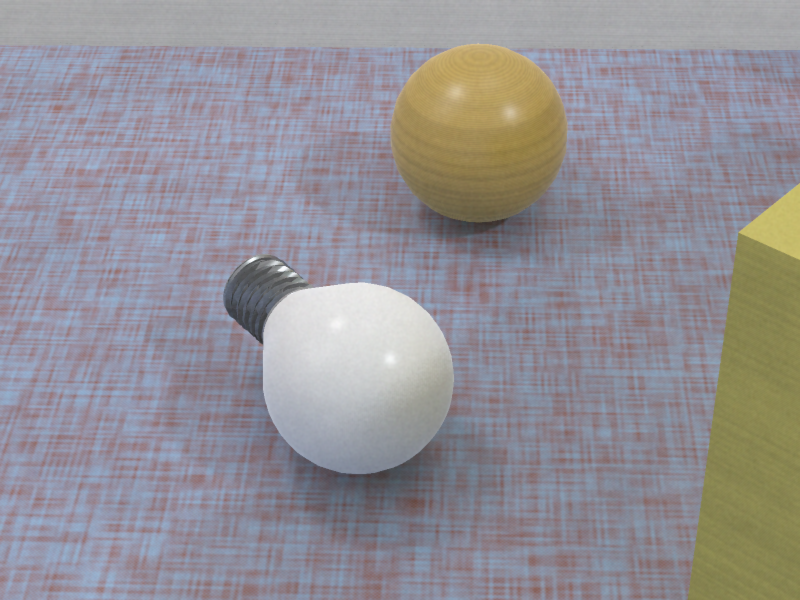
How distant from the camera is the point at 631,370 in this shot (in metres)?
0.55

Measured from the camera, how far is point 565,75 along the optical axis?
0.70m

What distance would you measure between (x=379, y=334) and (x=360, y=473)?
0.05 m

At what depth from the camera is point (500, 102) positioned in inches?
22.56

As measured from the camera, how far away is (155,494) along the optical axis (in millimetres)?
504

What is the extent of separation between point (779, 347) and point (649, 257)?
273 mm

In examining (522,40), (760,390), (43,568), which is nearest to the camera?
(760,390)

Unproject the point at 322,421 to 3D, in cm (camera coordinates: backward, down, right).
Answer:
(-47.5, 3.6, -2.3)

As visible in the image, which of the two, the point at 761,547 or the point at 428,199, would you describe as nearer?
the point at 761,547

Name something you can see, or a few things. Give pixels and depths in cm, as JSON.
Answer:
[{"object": "ball", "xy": [479, 133], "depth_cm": 57.2}]

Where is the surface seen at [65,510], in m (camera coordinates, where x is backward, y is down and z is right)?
(-0.499, 0.065, -0.104)

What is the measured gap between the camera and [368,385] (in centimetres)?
47.1

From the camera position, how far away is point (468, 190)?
581 millimetres

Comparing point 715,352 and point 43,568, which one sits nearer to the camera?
point 43,568

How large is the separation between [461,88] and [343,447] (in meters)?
0.16

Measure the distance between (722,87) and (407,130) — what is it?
0.18 metres

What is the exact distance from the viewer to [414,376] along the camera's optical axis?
477mm

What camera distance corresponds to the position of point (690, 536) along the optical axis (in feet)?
1.59
